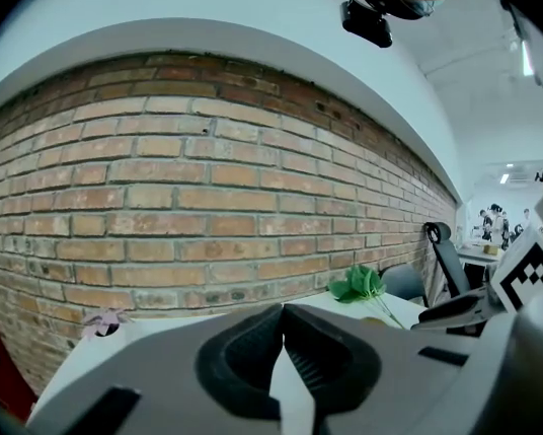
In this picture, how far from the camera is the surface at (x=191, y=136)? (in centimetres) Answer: 31.6cm.
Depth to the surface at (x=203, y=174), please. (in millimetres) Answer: 325mm.
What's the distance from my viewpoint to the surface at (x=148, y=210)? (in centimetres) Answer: 28.2cm.
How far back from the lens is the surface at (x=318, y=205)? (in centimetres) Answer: 43.2cm.
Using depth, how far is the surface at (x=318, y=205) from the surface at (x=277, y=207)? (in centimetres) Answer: 13.1cm.
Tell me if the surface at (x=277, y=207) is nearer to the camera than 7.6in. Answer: Nope.
